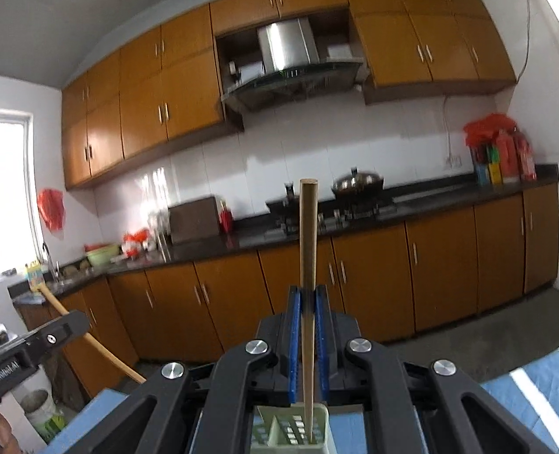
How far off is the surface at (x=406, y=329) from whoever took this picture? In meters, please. 1.34m
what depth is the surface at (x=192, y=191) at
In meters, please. 2.02m
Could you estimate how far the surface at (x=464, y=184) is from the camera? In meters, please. 1.61m
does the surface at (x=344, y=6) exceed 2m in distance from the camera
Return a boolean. False
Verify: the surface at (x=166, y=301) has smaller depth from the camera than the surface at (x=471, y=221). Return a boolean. False
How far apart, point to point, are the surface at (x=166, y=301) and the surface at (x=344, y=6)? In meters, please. 2.18m
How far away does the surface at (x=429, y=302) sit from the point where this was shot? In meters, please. 1.29m
